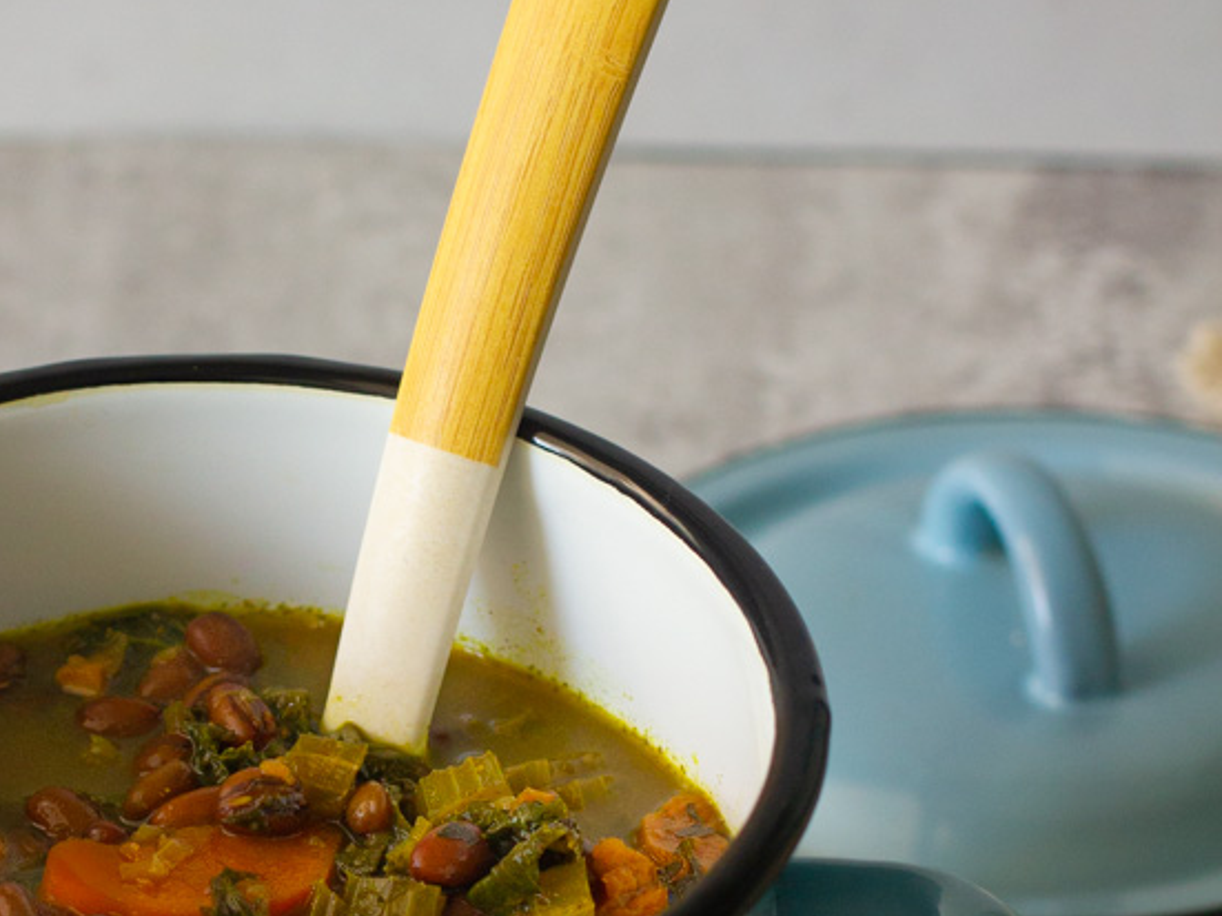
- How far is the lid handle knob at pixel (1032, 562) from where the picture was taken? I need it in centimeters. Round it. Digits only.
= 66
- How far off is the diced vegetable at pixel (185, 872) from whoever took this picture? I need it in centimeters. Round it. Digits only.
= 51
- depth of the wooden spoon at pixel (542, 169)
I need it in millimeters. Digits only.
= 516
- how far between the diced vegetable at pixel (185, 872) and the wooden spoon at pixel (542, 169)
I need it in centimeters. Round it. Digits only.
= 12
